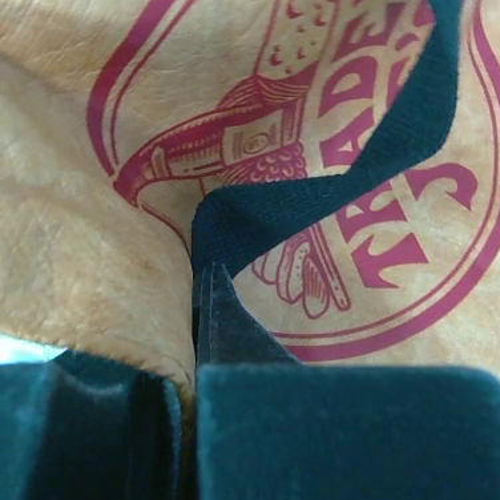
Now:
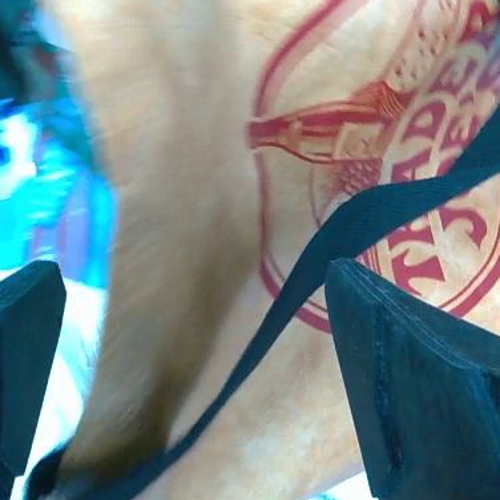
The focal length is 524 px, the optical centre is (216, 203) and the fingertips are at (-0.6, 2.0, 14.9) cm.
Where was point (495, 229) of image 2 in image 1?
[489, 179]
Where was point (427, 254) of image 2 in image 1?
[399, 235]
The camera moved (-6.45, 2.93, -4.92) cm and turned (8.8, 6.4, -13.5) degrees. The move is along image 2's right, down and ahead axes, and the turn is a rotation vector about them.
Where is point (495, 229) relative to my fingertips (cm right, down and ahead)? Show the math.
Same point in image 1: (489, 179)
Lens distortion: small
Without the rotation = (489, 179) rotated by (-8.8, -6.4, 13.5) degrees = (411, 314)
Disparity in y = 314 − 229 = 85 px
Pixels from centre = 314 − 203 = 111 px
Depth = (focal length × move down − pixels from centre × move ahead) ÷ disparity = (524 × 2.93 − 111 × (-4.92)) ÷ 85 = (1535.32 − (-546.12)) ÷ 85 = 2081.44 ÷ 85 = 24.5 cm
Right of the camera = (x − centre x) × depth ÷ focal length = (495 − 216) × 24.5 ÷ 524 = 13.0 cm
Down from the camera = (y − centre y) × depth ÷ focal length = (229 − 203) × 24.5 ÷ 524 = 1.2 cm
Offset = (right, down, depth) − fingertips = (13.0, 1.2, 24.5) − (-0.6, 2.0, 14.9) = (13.6, -0.8, 9.6) cm
Between the fingers? no
